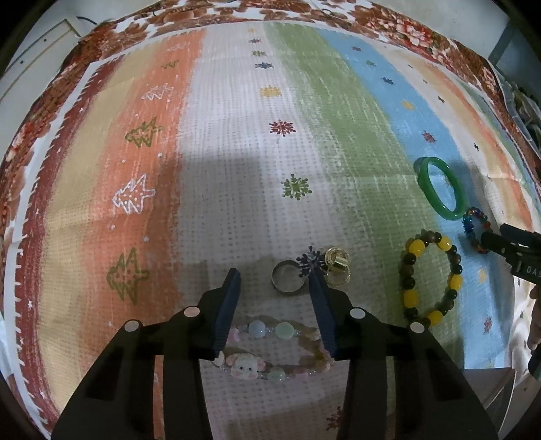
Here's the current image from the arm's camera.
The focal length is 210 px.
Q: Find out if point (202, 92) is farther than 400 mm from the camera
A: No
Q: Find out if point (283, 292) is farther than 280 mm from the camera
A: No
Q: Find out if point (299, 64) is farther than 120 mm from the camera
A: Yes
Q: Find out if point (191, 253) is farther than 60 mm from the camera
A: Yes
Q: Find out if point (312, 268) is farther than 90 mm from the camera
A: Yes
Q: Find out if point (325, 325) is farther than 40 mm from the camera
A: Yes
